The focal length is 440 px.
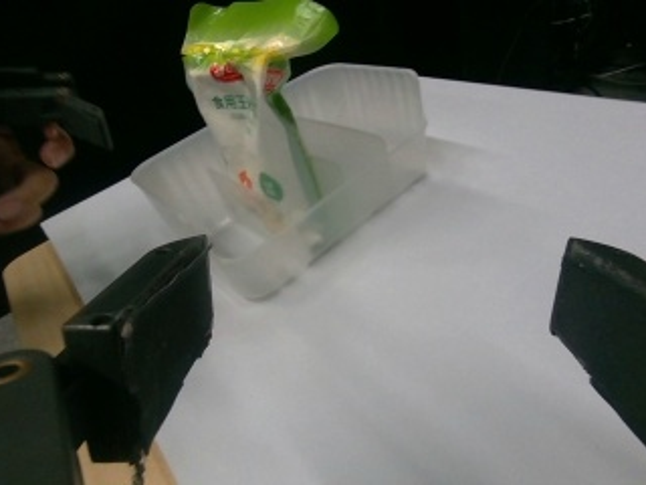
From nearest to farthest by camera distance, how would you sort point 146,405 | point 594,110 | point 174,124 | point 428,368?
point 146,405
point 428,368
point 594,110
point 174,124

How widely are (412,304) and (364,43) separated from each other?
4.927 ft

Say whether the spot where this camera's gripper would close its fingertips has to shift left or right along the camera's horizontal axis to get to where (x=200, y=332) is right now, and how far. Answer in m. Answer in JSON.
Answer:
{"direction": "left", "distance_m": 0.037}

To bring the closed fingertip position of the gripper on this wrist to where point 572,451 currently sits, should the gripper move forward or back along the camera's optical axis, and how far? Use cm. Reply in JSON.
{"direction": "forward", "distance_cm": 9.1}

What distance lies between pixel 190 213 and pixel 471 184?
259mm

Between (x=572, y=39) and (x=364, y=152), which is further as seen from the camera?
(x=572, y=39)

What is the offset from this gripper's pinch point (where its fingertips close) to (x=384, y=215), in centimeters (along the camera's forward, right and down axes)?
(27.4, 4.2, -3.0)

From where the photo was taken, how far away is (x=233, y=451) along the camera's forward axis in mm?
253

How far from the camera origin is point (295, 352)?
296 millimetres

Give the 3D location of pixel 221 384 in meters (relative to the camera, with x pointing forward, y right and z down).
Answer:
(0.293, -0.067, 0.094)

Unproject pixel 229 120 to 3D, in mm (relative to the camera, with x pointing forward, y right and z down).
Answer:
(351, -74, -97)

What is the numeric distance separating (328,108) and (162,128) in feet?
2.612

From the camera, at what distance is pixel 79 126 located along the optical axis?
0.921ft

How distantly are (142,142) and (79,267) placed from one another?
2.418 feet

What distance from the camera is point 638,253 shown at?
0.279 metres

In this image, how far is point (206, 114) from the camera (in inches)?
14.21

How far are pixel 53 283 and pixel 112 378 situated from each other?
463 mm

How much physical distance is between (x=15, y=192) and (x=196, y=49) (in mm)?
162

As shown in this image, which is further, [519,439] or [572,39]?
[572,39]

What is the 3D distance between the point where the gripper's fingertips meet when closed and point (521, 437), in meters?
0.162

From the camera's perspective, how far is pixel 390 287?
1.044 ft

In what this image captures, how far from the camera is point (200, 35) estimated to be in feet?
1.089

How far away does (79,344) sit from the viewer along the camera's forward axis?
0.062 meters

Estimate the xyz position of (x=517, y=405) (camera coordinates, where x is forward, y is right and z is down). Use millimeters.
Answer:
(228, 103, 86)

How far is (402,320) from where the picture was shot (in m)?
0.293

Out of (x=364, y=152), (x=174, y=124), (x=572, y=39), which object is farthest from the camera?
(x=572, y=39)
